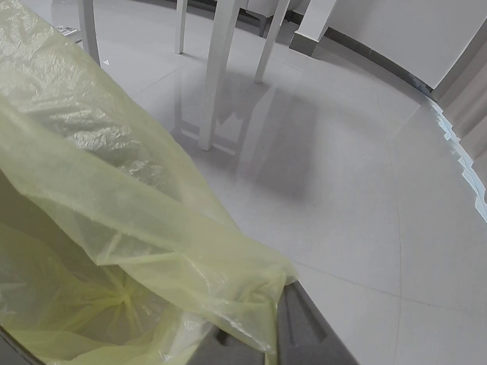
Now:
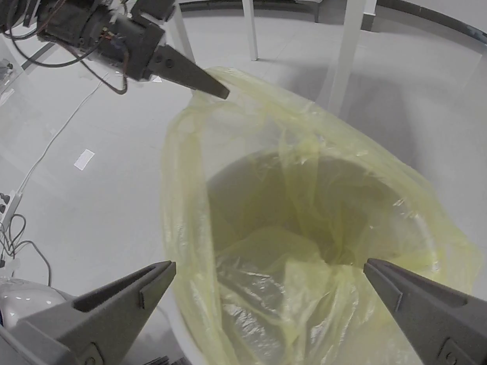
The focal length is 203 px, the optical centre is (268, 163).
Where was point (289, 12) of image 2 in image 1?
[239, 22]
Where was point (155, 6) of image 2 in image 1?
moved
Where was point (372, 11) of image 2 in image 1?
[314, 37]
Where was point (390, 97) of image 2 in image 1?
[302, 115]
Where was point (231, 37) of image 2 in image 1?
[170, 29]
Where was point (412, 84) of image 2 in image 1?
[332, 110]
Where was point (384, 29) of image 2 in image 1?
[326, 59]
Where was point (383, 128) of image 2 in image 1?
[281, 143]
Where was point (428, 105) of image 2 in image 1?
[342, 132]
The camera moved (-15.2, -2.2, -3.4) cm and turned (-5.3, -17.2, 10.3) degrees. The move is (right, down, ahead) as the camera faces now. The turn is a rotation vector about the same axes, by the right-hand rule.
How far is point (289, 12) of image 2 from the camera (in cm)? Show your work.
Same point in image 1: (239, 22)
Lens distortion: too large to triangulate
Depth ≈ 109.1 cm
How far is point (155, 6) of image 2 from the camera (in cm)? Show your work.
Same point in image 1: it moved, so can't triangulate
Depth ≈ 15.0 cm
